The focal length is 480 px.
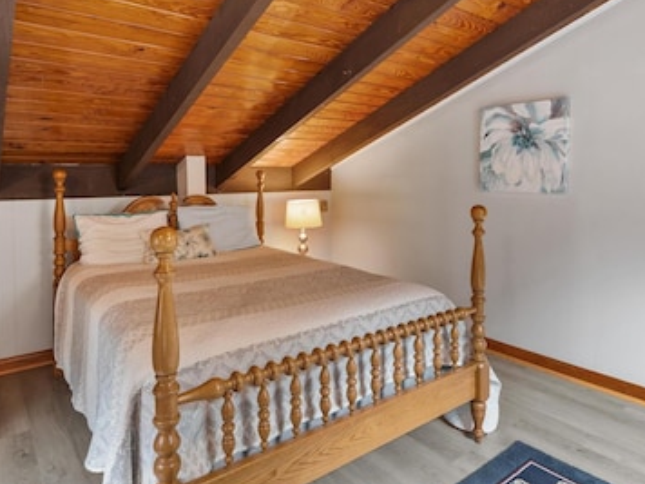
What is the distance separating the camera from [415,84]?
142 inches

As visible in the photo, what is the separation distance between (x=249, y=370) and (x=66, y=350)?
63.0 inches

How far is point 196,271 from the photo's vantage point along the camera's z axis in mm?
3075

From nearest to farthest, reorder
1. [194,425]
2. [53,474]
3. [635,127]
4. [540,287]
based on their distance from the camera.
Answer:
[194,425]
[53,474]
[635,127]
[540,287]

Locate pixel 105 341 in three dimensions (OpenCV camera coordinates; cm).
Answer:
(-90, 40, 205)

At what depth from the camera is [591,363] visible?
10.6 ft

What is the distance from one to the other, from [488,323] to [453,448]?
1.49 m

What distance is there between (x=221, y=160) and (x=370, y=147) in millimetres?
1396

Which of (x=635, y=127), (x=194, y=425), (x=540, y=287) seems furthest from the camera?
(x=540, y=287)

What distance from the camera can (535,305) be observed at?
348cm

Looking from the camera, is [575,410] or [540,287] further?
[540,287]

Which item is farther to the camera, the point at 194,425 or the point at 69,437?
the point at 69,437

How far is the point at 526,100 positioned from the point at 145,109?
258 cm

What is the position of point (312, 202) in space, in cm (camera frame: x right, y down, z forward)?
(-10, -40, 453)

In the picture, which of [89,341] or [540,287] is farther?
[540,287]

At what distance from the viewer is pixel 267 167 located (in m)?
4.58

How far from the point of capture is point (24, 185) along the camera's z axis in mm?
3308

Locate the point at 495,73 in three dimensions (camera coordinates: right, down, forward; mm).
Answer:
(1268, -1253, 3463)

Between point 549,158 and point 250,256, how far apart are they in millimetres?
2174

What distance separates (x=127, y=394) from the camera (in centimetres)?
170

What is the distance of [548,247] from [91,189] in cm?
333

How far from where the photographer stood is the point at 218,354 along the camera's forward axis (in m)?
1.83

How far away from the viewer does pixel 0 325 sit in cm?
332
